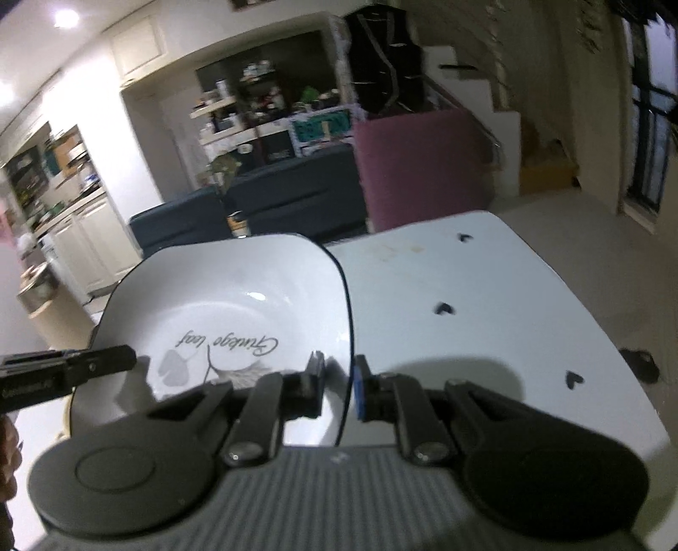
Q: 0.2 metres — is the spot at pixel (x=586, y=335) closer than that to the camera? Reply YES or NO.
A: NO
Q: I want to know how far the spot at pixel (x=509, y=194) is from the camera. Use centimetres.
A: 211.9 centimetres
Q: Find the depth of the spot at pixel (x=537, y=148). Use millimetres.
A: 2145 millimetres
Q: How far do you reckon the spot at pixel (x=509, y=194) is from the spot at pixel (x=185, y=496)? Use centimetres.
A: 258.3 centimetres
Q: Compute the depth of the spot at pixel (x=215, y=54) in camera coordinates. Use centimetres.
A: 160.9 centimetres
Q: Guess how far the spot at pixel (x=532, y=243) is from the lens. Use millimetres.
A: 1643 millimetres
